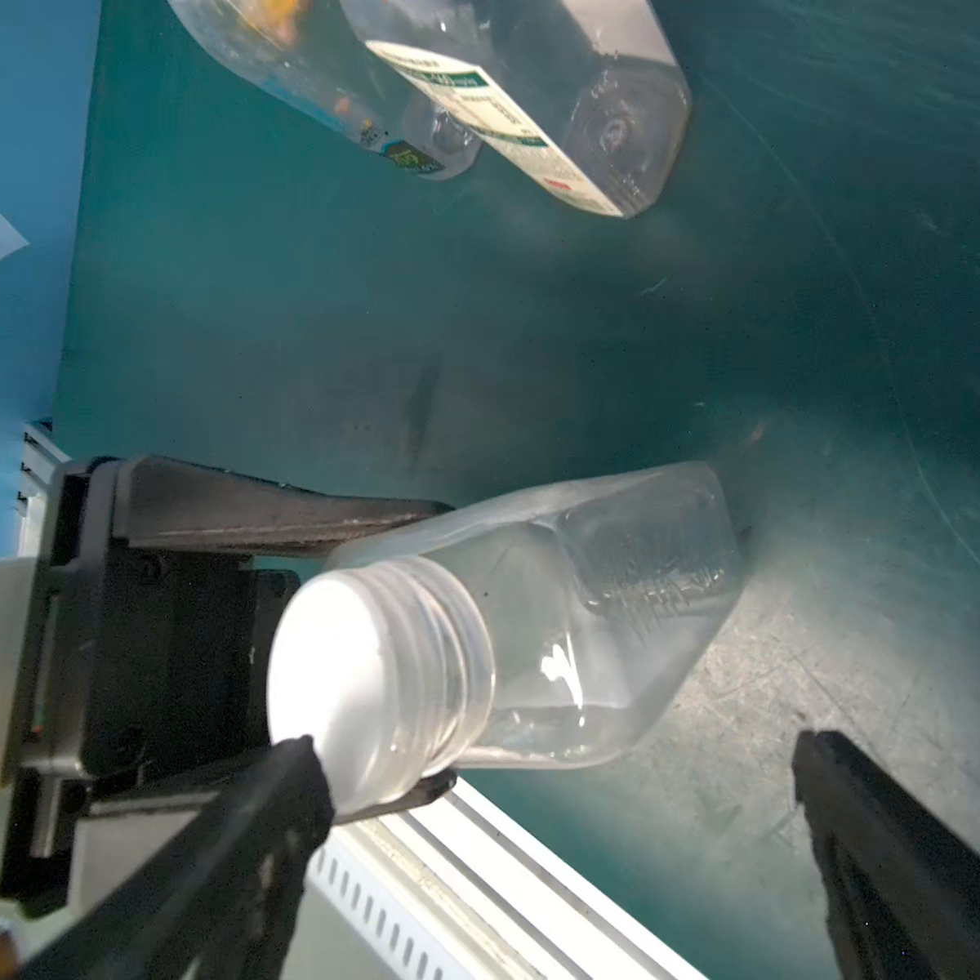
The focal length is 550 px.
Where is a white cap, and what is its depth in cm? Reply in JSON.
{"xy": [382, 661], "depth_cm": 9.2}
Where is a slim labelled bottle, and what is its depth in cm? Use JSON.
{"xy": [420, 624], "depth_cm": 9.9}
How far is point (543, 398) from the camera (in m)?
0.27
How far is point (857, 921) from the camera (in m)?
0.08
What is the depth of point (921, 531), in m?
0.20
